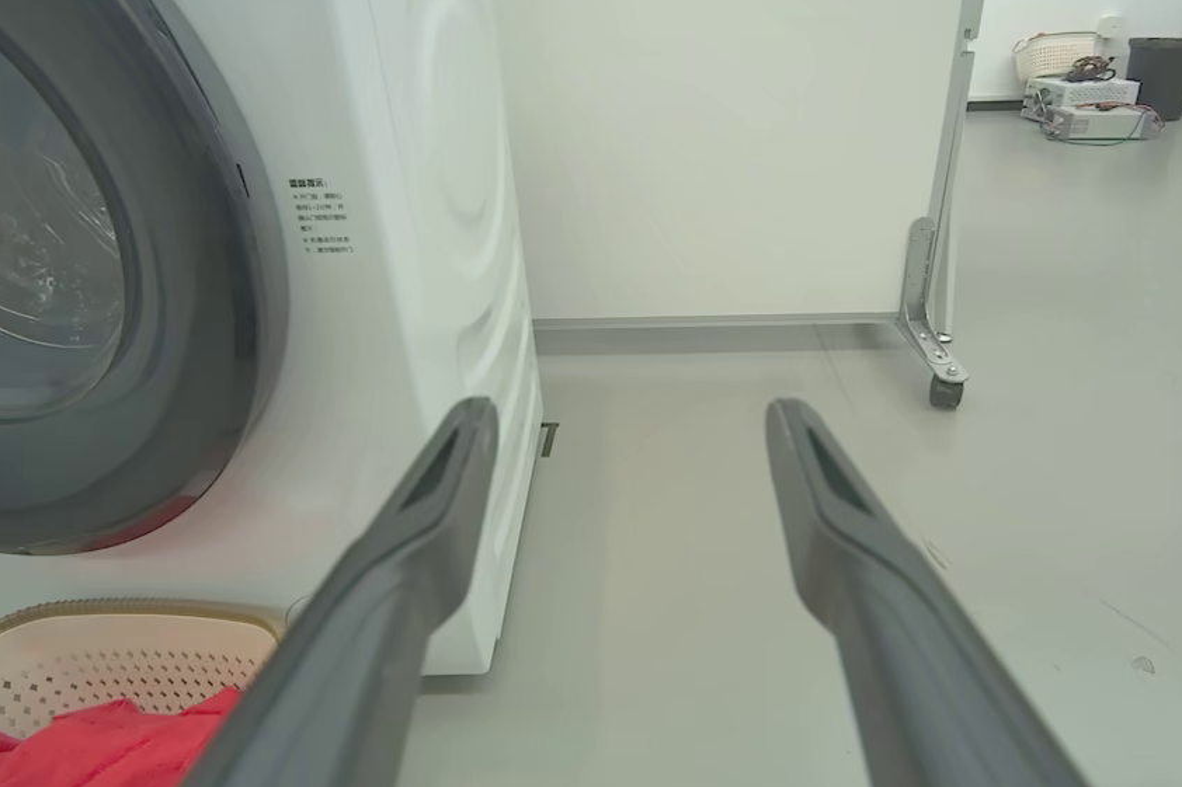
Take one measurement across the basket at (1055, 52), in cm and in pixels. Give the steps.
Actual span ≈ 35.5 cm
Opposite edges: (1015, 61), (1099, 44)
Span in pixels = √((1099 - 1015)² + (61 - 44)²) = 86 px
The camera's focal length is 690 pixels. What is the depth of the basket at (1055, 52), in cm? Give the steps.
Depth = focal length · actual span / span in pixels = 690 · 35.5 / 86 = 284.8 cm
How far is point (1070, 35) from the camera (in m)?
2.902
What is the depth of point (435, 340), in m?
0.497
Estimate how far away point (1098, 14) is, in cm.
284.8
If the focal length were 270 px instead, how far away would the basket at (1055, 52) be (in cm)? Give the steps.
Depth = focal length · actual span / span in pixels = 270 · 35.5 / 86 = 111.5 cm
